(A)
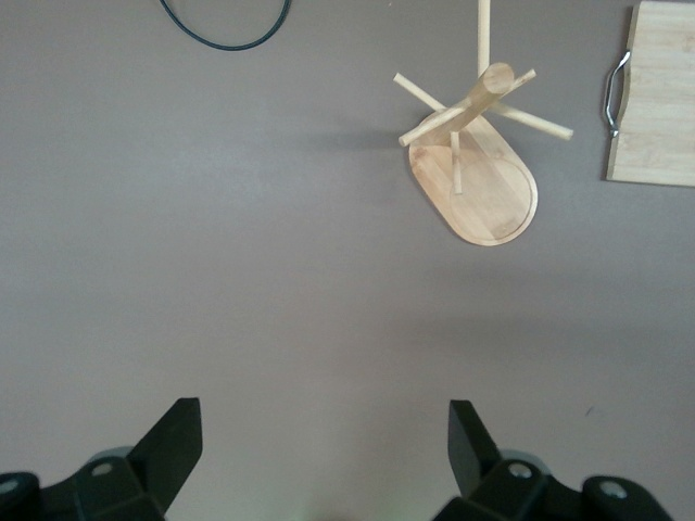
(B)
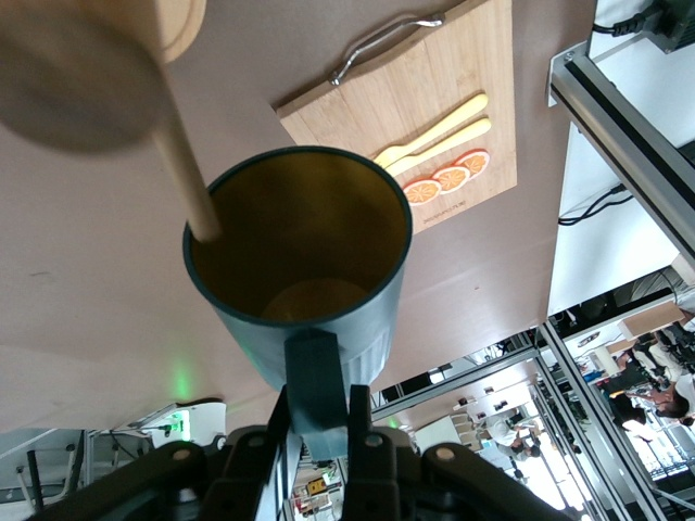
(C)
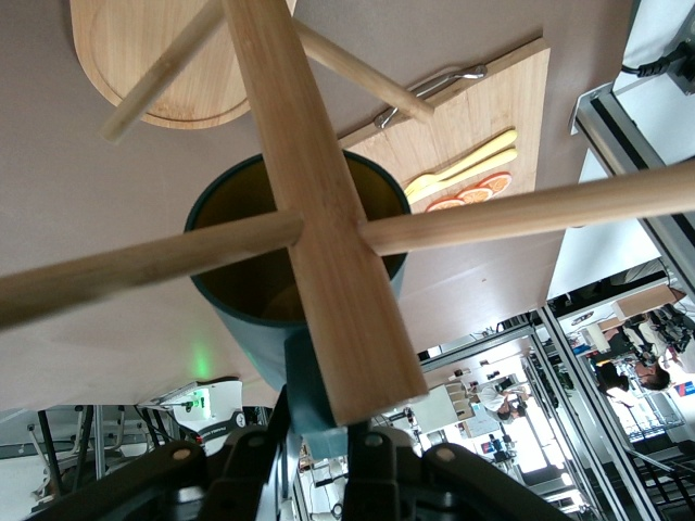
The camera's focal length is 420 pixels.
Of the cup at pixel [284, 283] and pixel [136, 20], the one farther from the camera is pixel [136, 20].
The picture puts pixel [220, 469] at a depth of 0.11 meters.
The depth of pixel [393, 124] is 0.43 meters.
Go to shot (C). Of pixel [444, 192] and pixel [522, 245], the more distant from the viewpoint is pixel [522, 245].
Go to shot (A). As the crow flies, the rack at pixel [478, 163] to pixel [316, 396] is 0.44 meters.
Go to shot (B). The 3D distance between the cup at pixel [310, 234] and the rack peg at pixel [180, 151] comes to 0.08 meters.
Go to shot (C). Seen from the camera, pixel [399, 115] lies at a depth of 0.43 meters.
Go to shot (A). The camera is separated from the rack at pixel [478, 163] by 0.61 meters.
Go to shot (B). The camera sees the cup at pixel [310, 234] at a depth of 0.20 meters.
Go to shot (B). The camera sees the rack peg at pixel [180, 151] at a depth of 0.13 meters.
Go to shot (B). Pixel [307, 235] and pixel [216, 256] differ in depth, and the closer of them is pixel [216, 256].
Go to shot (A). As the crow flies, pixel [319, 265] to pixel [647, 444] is 0.60 meters.
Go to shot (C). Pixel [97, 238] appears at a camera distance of 0.47 meters.
